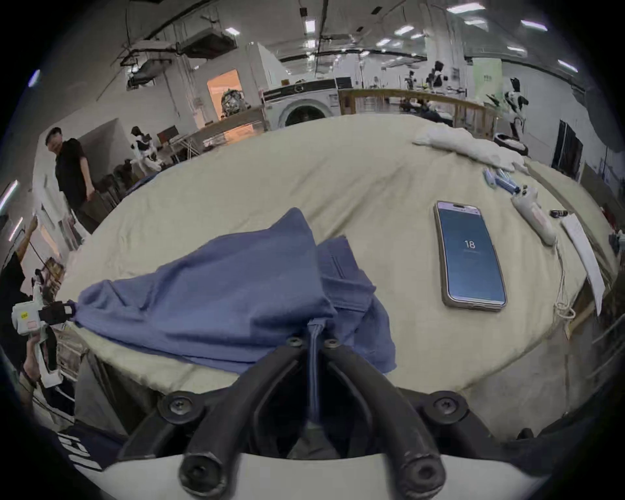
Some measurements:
1. Estimate the camera's range to the point at (368, 215).
The camera is 231 millimetres from the point at (368, 215).
2. Depth of the point at (171, 136) from the viewer?
Roughly 3637 millimetres.
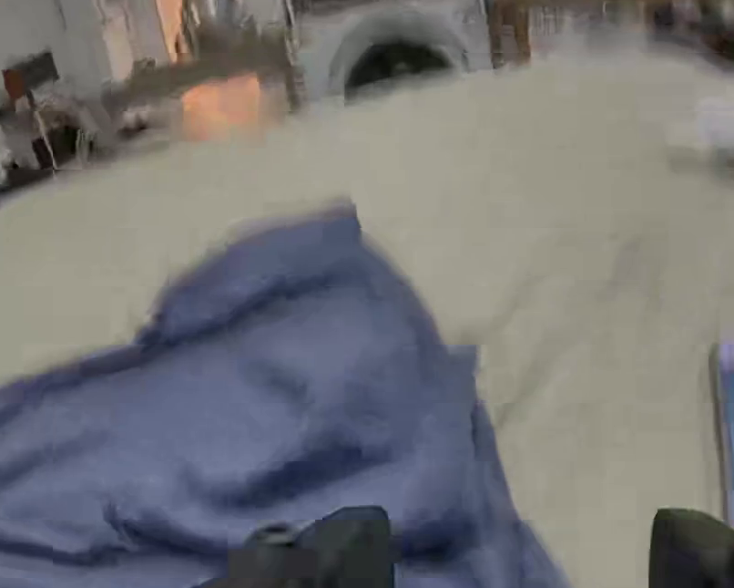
3. Estimate the camera's range to the point at (584, 303).
The camera is 325 millimetres from the point at (584, 303).
4. Depth of the point at (571, 560) from the viewer?
Roughly 194 millimetres.
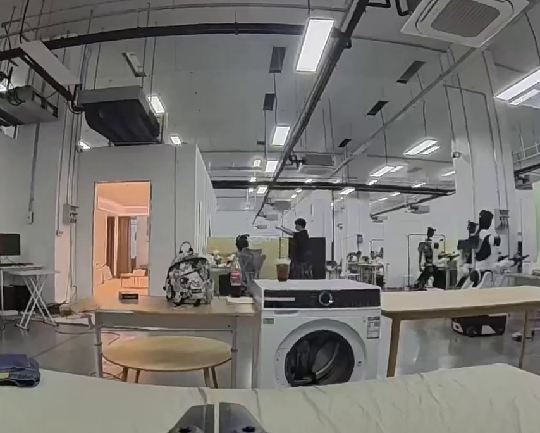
5. Estimate the camera's range to the point at (12, 50).
The camera is 3516 millimetres from the point at (12, 50).
6. Depth of the point at (40, 111) from the viewer?
Roughly 5091 millimetres.
